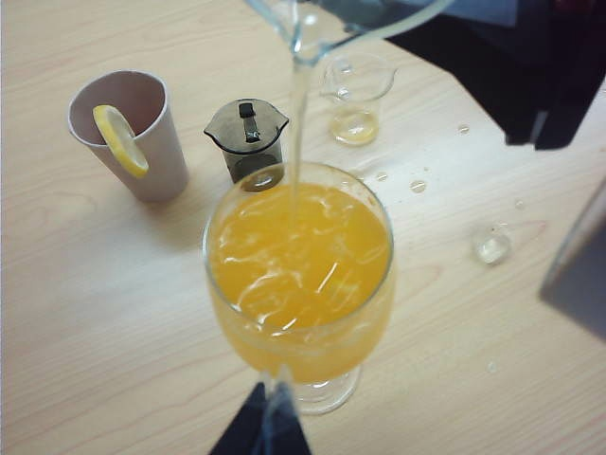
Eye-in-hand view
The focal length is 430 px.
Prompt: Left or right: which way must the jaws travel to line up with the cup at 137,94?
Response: Left

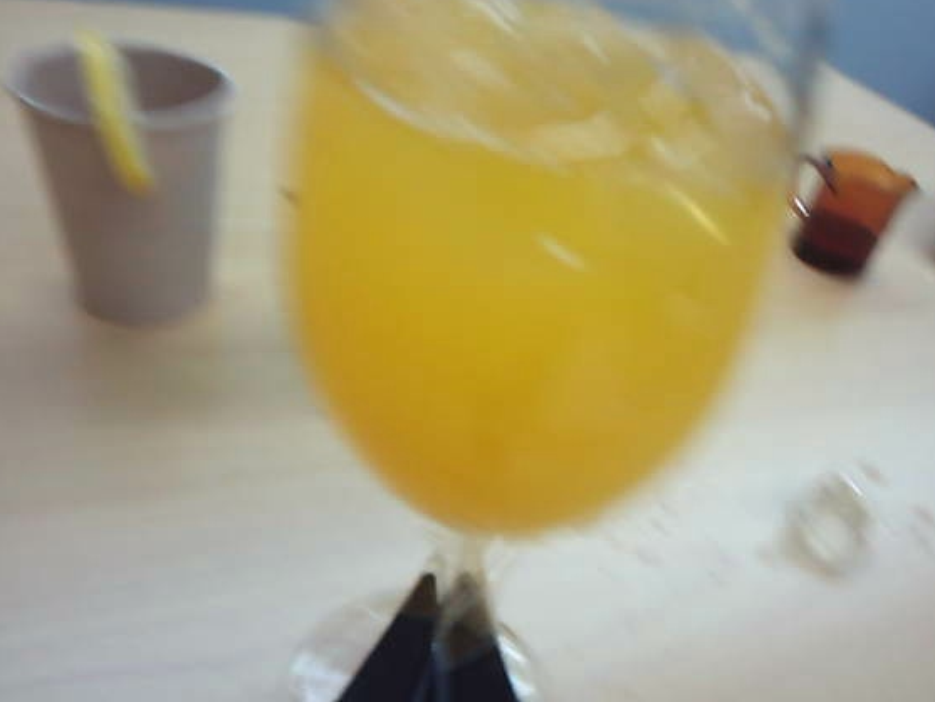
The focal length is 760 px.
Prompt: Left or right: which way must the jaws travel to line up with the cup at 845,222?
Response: Right

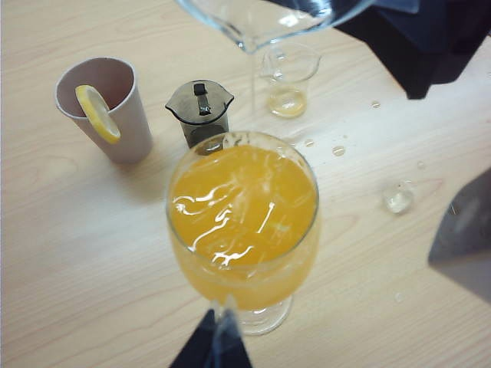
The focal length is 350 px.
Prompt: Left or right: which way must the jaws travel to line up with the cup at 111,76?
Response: Left

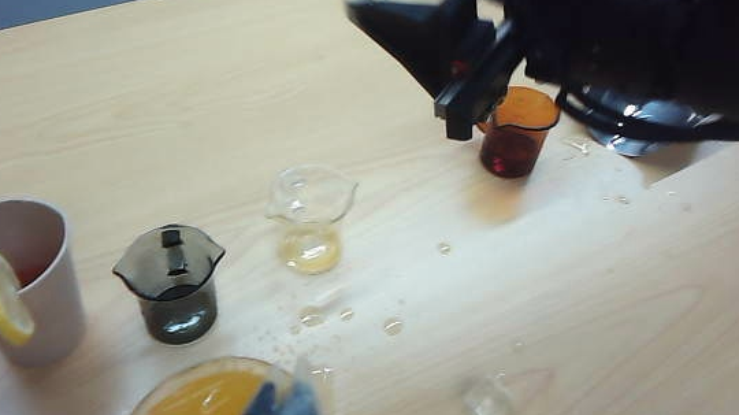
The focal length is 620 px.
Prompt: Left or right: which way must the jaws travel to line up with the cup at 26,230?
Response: Left

